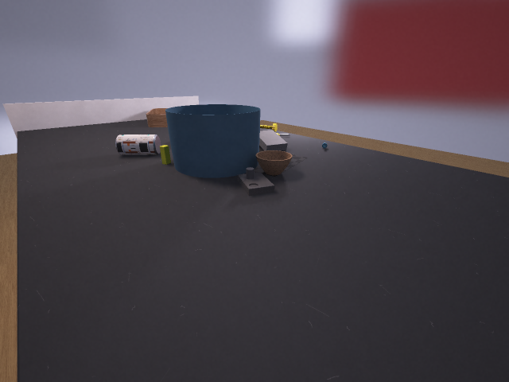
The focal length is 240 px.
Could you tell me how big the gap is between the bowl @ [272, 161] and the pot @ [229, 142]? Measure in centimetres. 0.8 cm
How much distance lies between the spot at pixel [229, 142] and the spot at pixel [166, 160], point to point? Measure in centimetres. 23.2 cm
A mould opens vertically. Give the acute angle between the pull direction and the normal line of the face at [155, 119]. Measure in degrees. 90 deg
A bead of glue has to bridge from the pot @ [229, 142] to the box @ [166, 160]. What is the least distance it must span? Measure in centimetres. 1.3 cm
